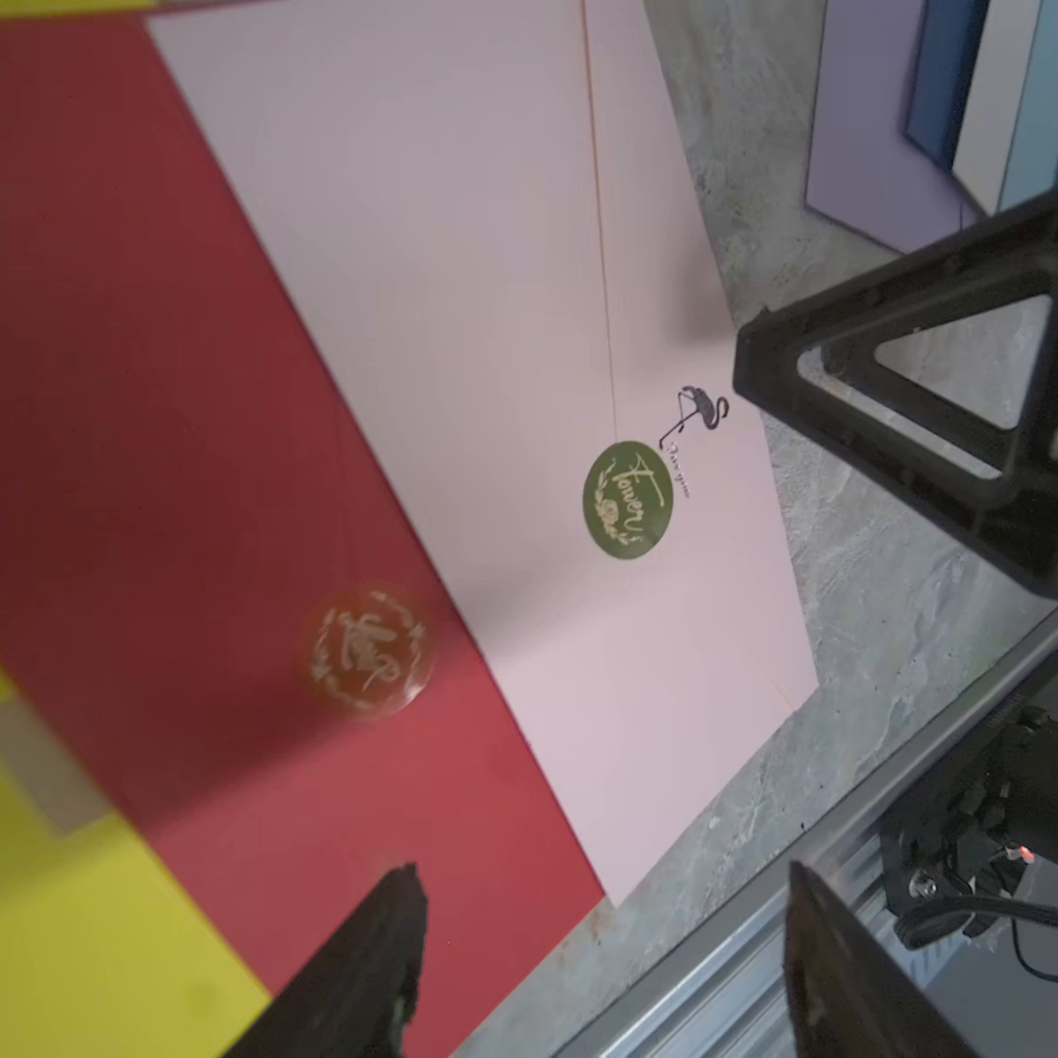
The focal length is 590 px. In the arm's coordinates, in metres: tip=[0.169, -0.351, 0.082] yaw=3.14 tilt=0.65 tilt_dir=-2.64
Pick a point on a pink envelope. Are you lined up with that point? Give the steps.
Pink envelope: pixel (450, 148)
Spot straight below the gripper: (461, 719)
Gap right in the picture ≈ 0.002 m
Gap up in the picture ≈ 0.124 m
Picture right, in the arm's axes = (cos(yaw), sin(yaw)) = (cos(3.14), sin(3.14)) = (-1.000, 0.002)
Picture up, in the arm's axes = (-sin(yaw), cos(yaw)) = (-0.002, -1.000)
Move = gap right × picture right + gap up × picture up = 0.002 × (-1.000, 0.002) + 0.124 × (-0.002, -1.000) = (-0.002, -0.124) m
New position = tip + move = (0.169, -0.351) + (-0.002, -0.124) = (0.167, -0.475) m
Distance to move = √((-0.002)² + (-0.124)²) = 0.124 m
Lined up (within 0.02 m)? 0.124 ≥ 0.02, so no
